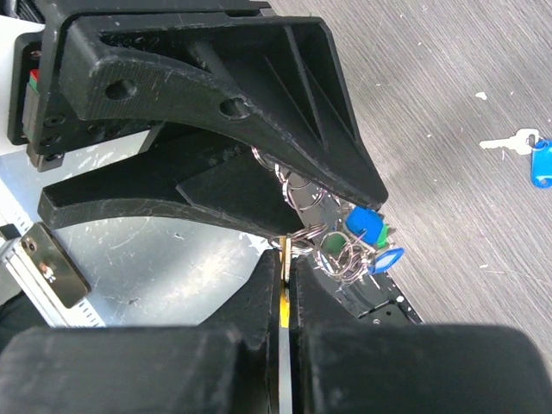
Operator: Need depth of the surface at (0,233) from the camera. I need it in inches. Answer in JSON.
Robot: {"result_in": 25.9}
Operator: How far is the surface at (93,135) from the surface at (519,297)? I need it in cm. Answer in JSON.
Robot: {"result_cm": 44.7}
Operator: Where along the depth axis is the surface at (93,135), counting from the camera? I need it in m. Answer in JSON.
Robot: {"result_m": 0.132}
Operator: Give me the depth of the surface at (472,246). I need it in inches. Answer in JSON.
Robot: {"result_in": 16.0}
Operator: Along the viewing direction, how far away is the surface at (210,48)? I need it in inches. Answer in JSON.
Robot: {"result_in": 4.4}
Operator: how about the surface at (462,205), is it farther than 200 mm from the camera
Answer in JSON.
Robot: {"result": true}
